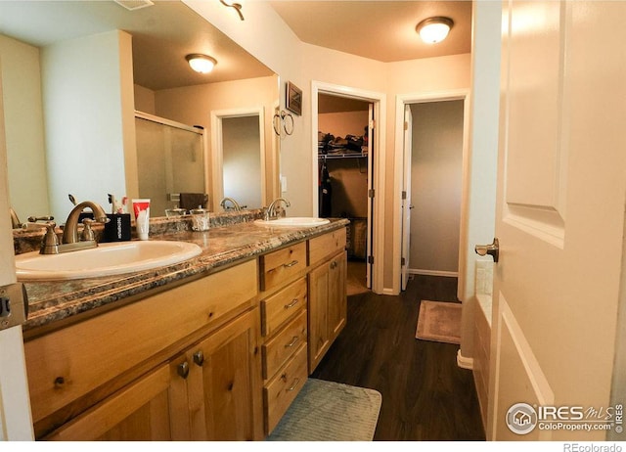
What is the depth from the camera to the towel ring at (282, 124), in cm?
234.6
